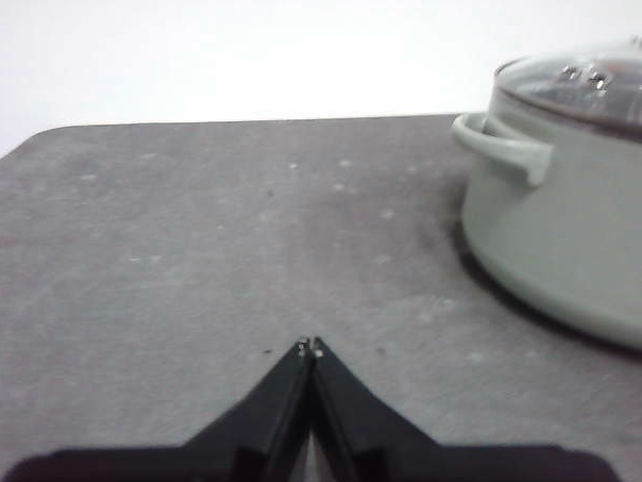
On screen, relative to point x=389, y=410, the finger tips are higher.
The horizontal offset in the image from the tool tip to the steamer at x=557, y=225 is 14.4 centimeters to the right.
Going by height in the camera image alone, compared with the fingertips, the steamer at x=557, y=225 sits higher.
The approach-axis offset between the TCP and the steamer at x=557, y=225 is 15.6 centimeters.
